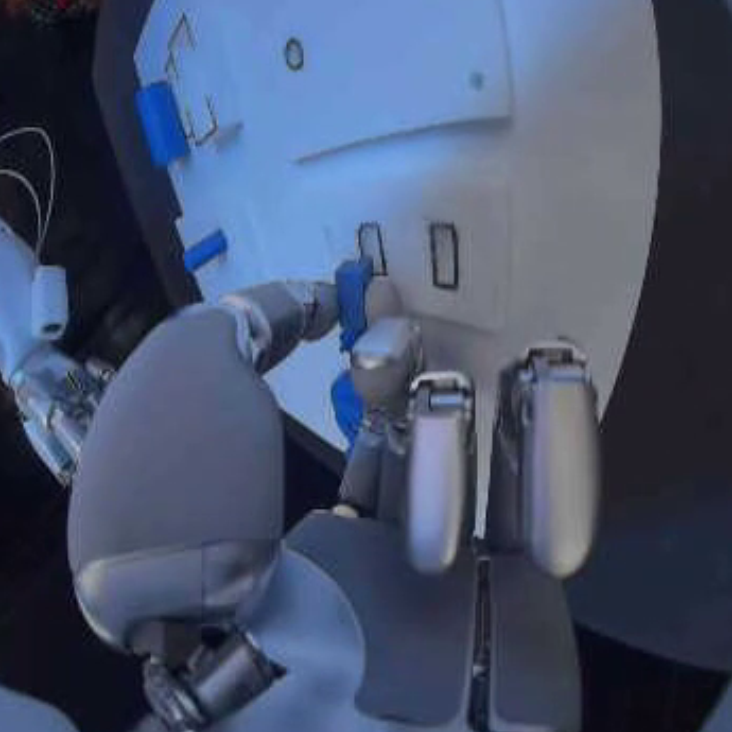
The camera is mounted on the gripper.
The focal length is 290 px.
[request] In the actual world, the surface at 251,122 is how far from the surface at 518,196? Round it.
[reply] 14 cm
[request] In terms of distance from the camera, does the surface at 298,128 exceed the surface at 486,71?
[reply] Yes
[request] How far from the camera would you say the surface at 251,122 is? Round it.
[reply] 14 cm
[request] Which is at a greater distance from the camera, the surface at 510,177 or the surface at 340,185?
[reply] The surface at 340,185
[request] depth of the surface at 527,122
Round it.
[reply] 8 cm
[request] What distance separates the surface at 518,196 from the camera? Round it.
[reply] 10 cm
